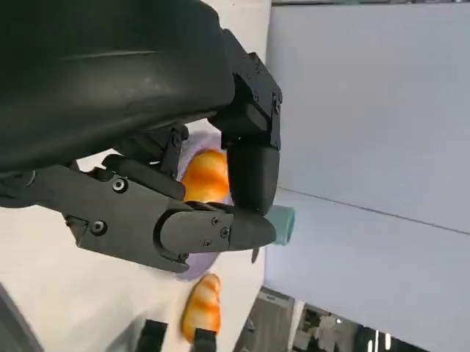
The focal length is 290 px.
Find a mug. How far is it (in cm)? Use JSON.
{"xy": [281, 224], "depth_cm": 57.0}
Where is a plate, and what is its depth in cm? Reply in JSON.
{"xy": [200, 266], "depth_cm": 42.3}
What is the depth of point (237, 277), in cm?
65.3
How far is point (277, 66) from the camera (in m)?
0.57
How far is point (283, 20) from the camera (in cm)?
52.9
